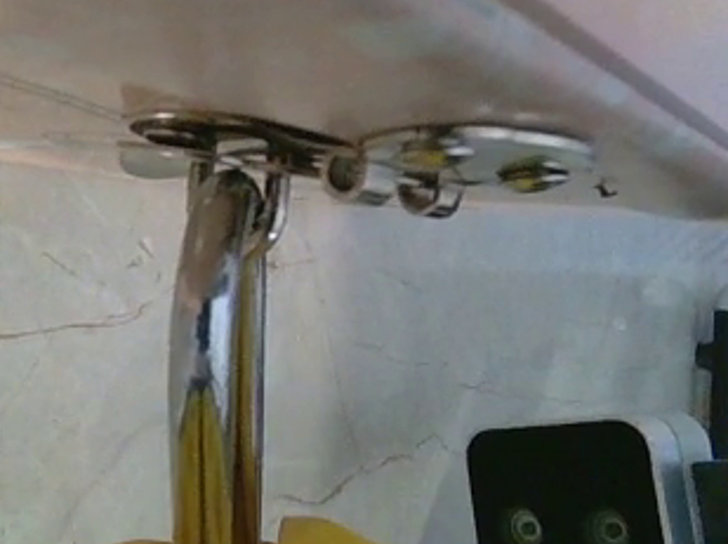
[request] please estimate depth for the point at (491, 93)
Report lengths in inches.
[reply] around 2.5 in
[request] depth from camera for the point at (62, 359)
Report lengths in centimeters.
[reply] around 12.9 cm
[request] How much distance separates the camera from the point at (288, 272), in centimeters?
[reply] around 17.8 cm
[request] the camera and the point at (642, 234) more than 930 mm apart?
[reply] no
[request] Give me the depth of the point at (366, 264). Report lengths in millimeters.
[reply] around 204 mm
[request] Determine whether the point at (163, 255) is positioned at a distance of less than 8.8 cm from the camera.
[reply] no
